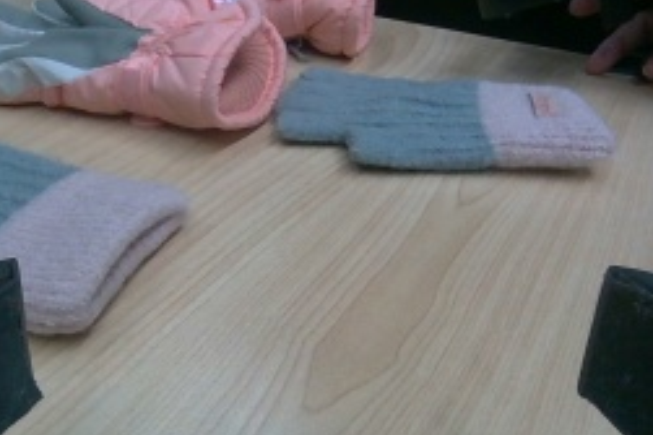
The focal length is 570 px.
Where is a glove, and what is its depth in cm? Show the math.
Pixel: (412, 126)
Edges: (280, 112), (612, 138)
Size in pixels = sqrt((612 - 280)**2 + (138 - 112)**2) = 333 px
Real size ~ 15.5 cm
Distance = focal length * real size / size in pixels = 570 * 15.5 / 333 = 26.5 cm
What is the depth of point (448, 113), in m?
0.29
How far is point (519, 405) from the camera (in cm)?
15.9
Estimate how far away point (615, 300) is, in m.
0.08
